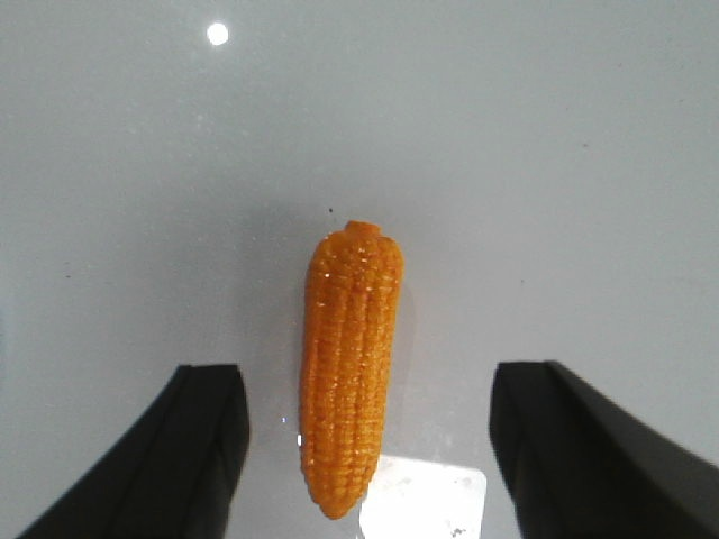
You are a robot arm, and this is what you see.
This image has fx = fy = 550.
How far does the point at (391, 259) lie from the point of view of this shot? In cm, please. 25.6 cm
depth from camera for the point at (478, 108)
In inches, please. 12.0 in
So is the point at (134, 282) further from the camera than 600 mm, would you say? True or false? false
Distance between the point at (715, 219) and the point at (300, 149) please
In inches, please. 9.0 in
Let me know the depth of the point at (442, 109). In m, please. 0.305 m
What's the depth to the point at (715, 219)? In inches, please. 11.9 in
